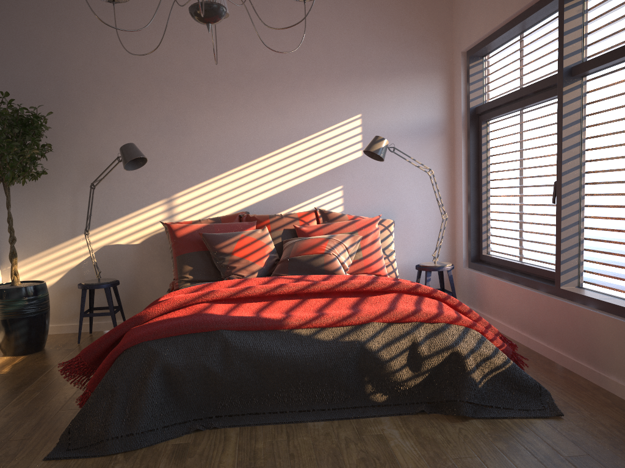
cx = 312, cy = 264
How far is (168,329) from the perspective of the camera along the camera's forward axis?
2.79 meters

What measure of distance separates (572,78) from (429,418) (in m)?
2.27

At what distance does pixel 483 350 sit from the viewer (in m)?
2.82

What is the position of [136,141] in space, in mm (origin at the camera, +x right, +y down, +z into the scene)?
(-1555, -1085, 4774)

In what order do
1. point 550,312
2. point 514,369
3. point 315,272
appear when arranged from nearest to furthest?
1. point 514,369
2. point 550,312
3. point 315,272

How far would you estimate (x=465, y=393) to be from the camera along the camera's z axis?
2.69 m

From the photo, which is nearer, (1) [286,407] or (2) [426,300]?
(1) [286,407]

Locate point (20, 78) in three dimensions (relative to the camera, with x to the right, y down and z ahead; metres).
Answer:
(-2.49, -1.58, 4.62)

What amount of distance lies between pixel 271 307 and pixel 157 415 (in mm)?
817

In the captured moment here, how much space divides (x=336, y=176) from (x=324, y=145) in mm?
303

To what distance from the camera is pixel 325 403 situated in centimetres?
279

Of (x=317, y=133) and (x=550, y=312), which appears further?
(x=317, y=133)

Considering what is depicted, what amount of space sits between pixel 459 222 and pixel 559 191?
163 centimetres

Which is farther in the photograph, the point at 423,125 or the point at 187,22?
the point at 423,125

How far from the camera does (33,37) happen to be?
4.59 m

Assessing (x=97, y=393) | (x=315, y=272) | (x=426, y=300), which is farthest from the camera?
(x=315, y=272)

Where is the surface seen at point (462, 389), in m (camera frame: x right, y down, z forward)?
(0.75, 0.63, 2.71)

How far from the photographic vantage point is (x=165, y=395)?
105 inches

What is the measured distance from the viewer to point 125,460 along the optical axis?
7.89ft

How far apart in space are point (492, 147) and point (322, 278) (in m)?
2.24

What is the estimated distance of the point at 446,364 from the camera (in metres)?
2.80

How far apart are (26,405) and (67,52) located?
3062 mm

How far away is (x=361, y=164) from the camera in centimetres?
501
